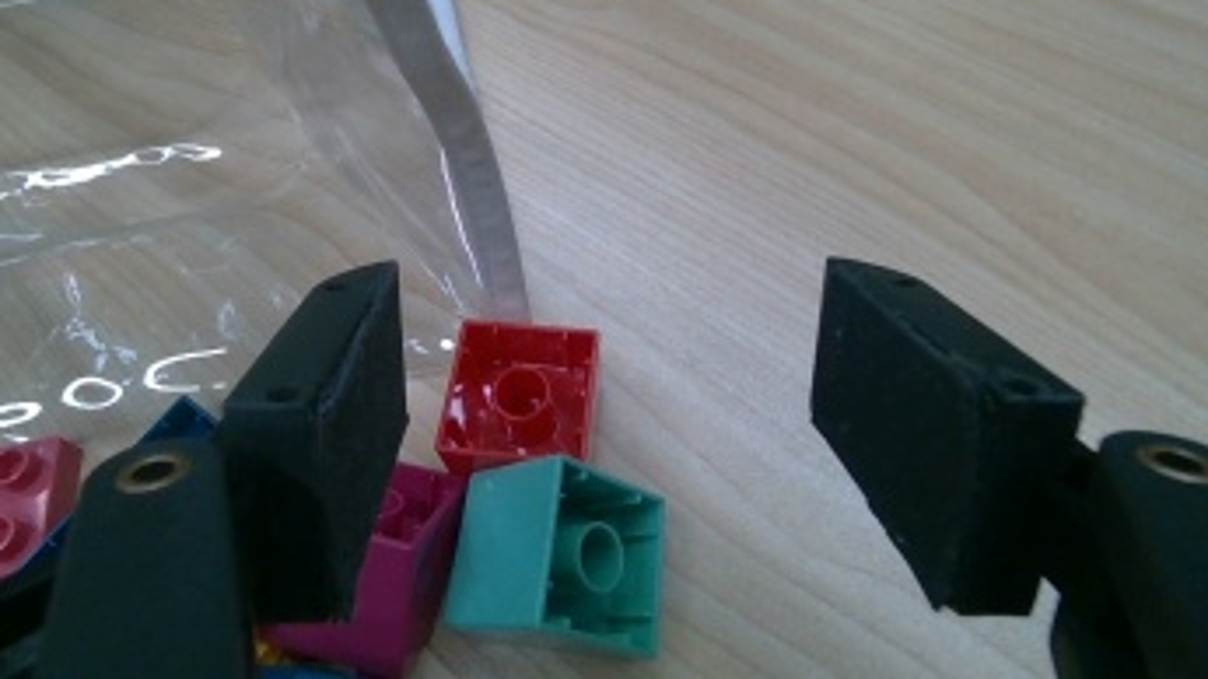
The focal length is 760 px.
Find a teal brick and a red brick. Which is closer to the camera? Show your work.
Teal brick: at (558, 558), depth: about 14.4 cm
Red brick: at (516, 397), depth: about 16.8 cm
Depths: 14.4 < 16.8
Closer to the camera: teal brick
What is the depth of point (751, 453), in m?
0.174
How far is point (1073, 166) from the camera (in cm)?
21.0
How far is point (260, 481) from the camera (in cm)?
6.9
